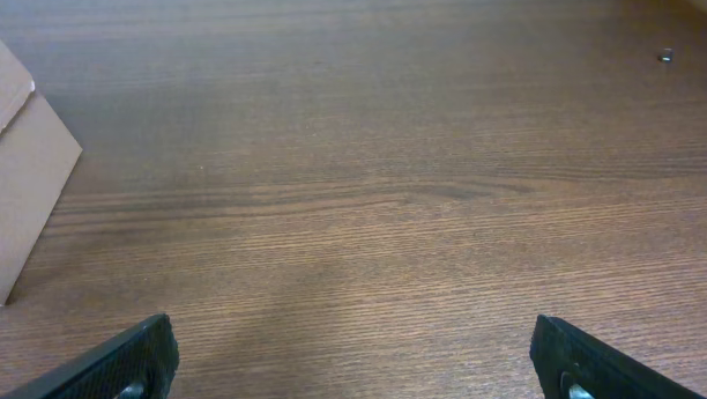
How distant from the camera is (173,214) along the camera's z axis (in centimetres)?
26.7

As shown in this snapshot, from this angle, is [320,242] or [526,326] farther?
[320,242]

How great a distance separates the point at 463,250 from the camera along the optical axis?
25.1 cm

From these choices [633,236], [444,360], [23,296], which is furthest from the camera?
[633,236]

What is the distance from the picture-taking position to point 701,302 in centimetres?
22.9

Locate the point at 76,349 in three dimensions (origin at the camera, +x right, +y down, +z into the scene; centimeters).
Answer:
(-15.3, 8.3, 20.7)

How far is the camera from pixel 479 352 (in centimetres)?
20.9

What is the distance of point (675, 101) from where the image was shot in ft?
1.185

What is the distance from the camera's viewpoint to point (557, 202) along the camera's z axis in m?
0.278

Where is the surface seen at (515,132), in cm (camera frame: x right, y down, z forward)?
(14.4, -5.9, 32.9)

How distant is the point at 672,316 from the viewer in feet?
0.732

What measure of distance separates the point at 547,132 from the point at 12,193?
40.0cm

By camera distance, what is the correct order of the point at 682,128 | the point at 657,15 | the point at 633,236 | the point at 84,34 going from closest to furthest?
the point at 633,236, the point at 682,128, the point at 84,34, the point at 657,15

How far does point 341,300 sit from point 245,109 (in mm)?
207

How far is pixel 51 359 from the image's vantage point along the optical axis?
0.204 metres

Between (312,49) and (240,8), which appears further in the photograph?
(240,8)

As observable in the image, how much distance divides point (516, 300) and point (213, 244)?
0.198m

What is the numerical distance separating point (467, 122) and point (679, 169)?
0.175m

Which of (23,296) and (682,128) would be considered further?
(682,128)

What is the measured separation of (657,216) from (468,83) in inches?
7.80

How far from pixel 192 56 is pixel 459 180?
31.2 cm

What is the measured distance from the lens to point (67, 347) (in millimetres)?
208

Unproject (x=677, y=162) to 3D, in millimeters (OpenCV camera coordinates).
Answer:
(270, -31, 307)
